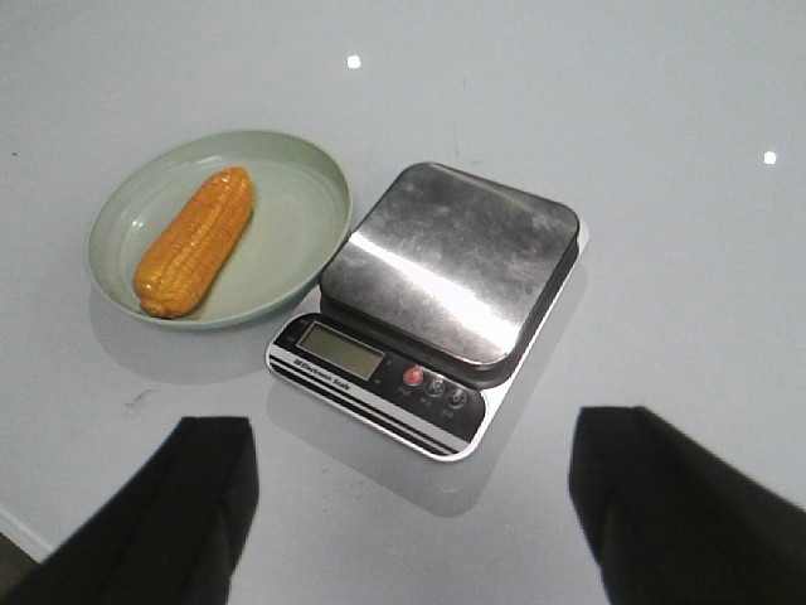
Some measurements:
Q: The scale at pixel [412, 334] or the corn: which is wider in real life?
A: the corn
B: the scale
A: B
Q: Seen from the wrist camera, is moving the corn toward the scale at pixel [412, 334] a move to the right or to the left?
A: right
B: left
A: A
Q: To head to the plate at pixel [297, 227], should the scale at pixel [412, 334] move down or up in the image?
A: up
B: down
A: A
